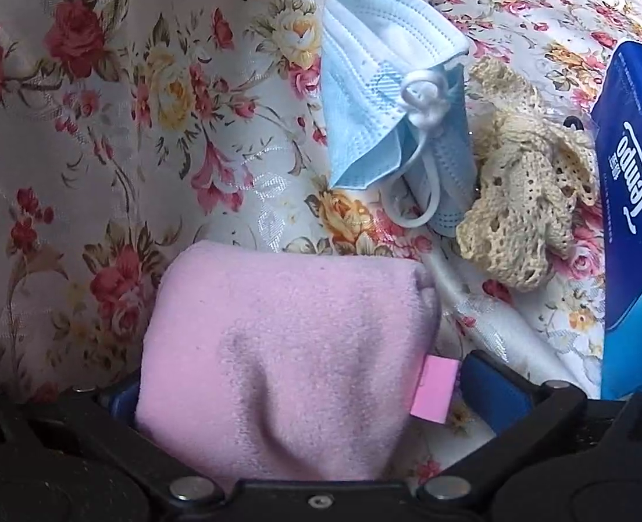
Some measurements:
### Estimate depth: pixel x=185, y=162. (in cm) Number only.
14.8

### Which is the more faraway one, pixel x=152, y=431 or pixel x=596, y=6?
pixel x=596, y=6

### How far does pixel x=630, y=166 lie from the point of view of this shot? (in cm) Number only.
13.6

